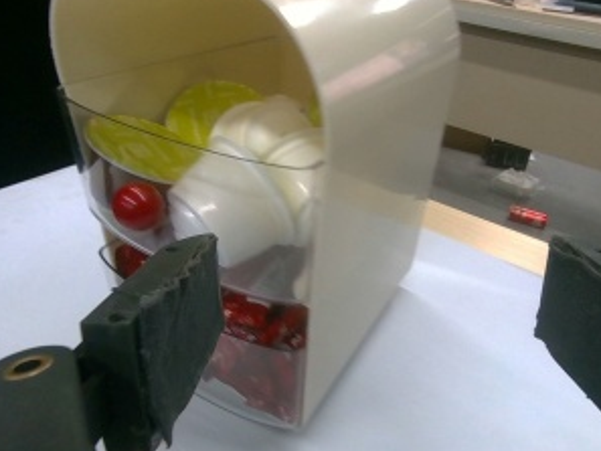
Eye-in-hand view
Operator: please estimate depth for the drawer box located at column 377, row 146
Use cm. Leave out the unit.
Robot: 16.8
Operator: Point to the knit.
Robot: Not in frame
